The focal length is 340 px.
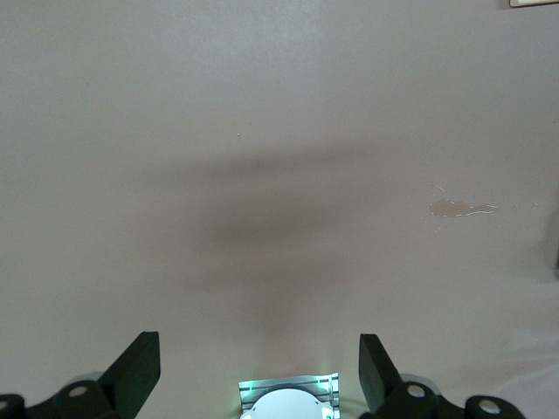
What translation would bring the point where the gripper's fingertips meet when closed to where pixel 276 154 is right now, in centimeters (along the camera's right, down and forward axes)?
(0.2, -14.7, 33.1)

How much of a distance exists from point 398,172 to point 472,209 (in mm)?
143

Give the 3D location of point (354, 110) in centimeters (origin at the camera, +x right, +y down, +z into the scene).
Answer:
(10.2, -14.6, 47.8)

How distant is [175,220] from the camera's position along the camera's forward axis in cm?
52.3

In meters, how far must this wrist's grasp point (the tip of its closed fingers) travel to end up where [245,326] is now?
0.463

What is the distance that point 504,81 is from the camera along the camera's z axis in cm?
47.4

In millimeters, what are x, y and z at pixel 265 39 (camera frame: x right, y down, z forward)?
(-21, -227, 440)

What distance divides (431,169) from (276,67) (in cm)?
27.7

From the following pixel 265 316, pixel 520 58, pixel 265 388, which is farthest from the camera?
pixel 265 388

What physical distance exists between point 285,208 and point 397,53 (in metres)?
0.267

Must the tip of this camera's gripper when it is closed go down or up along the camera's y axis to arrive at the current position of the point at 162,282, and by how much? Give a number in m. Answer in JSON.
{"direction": "down", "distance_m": 0.053}

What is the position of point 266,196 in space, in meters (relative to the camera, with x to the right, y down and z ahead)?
(-0.023, -0.025, 0.517)

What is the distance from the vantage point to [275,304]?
0.588 m

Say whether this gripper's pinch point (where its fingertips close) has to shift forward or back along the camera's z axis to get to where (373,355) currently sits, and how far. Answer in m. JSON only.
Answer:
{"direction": "back", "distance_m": 0.037}

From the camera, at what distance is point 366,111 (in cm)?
48.0

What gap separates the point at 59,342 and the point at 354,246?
21.29 inches

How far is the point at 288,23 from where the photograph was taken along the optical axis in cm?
43.5

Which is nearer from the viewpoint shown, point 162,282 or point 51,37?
point 51,37

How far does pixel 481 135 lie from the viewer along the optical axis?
19.70 inches

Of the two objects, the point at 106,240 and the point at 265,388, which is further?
the point at 265,388

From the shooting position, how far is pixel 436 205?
21.14 inches

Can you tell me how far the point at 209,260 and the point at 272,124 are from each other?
9.41 inches

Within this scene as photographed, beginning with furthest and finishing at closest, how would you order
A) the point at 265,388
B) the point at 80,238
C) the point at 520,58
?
the point at 265,388
the point at 80,238
the point at 520,58

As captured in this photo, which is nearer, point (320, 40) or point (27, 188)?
point (320, 40)

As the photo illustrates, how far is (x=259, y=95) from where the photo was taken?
0.465 meters

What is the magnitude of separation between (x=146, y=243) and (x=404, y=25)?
488mm

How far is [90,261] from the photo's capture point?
540 mm
